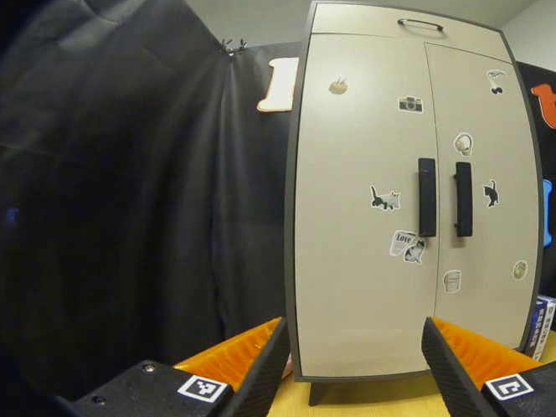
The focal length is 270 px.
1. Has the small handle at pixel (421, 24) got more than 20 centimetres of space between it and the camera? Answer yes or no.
yes
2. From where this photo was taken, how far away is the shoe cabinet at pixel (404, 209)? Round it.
roughly 38 centimetres
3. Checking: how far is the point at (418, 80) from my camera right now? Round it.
roughly 39 centimetres
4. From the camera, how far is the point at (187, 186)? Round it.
roughly 88 centimetres
